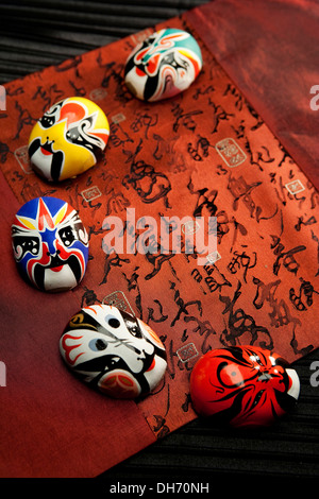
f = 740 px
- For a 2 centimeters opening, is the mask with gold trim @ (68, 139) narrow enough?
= no
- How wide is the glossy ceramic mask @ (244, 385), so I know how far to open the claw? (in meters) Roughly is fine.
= 0.04
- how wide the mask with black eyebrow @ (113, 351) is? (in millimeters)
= 39
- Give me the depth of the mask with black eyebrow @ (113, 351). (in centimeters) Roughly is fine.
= 35
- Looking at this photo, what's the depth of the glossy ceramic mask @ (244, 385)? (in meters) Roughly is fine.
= 0.35
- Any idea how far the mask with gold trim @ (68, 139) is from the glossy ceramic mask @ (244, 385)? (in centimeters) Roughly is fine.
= 16
